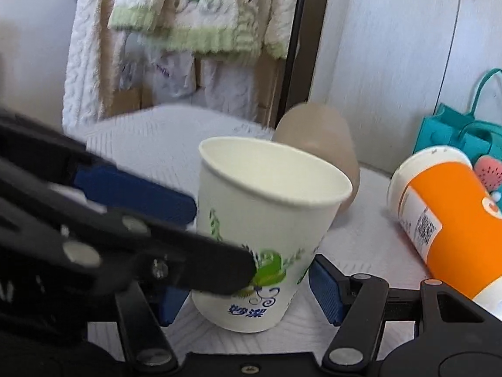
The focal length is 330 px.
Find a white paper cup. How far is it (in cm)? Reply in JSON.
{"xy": [272, 199], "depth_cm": 10.4}
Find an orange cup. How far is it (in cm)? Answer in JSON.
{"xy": [459, 231], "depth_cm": 17.7}
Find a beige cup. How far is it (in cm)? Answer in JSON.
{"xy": [313, 128], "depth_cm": 23.9}
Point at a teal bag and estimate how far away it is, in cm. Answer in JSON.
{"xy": [478, 138], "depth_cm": 53.2}
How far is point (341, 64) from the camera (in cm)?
81.3
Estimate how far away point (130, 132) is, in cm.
34.7
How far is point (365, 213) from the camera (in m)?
0.277
